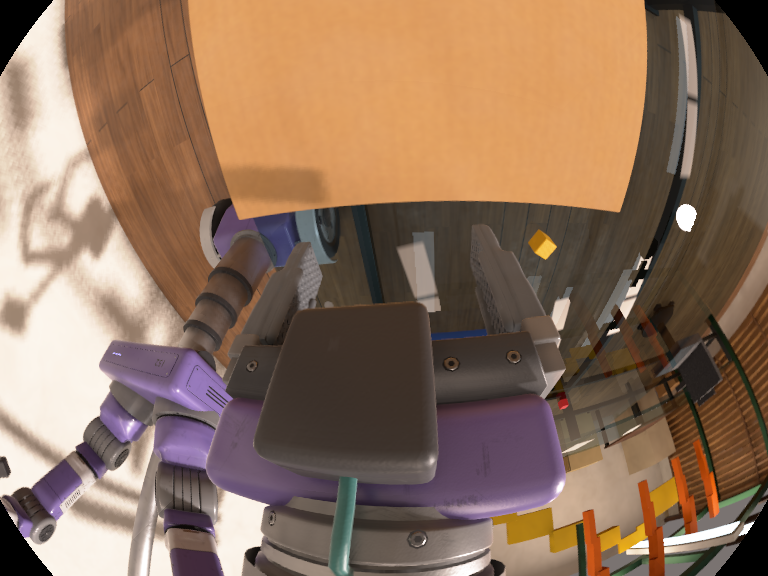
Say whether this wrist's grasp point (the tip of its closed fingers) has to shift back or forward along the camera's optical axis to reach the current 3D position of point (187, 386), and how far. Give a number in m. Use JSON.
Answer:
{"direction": "forward", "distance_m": 0.185}

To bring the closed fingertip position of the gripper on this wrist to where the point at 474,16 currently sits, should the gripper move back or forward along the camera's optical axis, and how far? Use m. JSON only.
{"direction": "back", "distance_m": 0.061}

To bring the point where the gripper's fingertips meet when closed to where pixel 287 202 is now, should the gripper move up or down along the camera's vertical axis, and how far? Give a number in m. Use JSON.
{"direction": "up", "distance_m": 0.047}

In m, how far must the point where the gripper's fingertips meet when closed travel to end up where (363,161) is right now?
0.073

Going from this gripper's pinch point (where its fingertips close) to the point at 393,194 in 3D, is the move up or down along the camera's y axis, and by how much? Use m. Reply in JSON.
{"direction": "up", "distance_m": 0.048}

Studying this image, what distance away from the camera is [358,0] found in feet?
0.305

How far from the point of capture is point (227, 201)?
98.9 cm

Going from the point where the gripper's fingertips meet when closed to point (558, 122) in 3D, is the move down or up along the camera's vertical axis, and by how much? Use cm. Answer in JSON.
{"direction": "up", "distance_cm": 9.9}

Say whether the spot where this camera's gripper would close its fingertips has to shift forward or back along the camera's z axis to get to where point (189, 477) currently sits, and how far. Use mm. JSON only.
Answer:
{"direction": "forward", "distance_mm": 115}

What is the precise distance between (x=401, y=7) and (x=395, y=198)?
142 millimetres

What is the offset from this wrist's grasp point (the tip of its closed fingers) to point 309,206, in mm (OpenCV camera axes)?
(-64, -43, 42)

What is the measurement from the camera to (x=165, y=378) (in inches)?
12.72

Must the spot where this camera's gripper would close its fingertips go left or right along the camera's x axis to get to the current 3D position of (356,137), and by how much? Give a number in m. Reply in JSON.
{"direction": "left", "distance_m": 0.024}

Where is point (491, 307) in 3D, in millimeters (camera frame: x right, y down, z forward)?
(49, 9, 113)

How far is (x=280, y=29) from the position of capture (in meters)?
0.104

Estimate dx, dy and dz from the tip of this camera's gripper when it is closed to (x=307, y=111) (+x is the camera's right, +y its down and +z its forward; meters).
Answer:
(-0.057, -0.099, -0.009)

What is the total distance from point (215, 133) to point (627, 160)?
34.4cm

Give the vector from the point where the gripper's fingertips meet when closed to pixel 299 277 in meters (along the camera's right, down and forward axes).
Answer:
(-0.048, 0.017, -0.027)

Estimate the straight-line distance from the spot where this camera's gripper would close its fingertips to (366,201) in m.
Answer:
0.061

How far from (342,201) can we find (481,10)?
0.177 metres
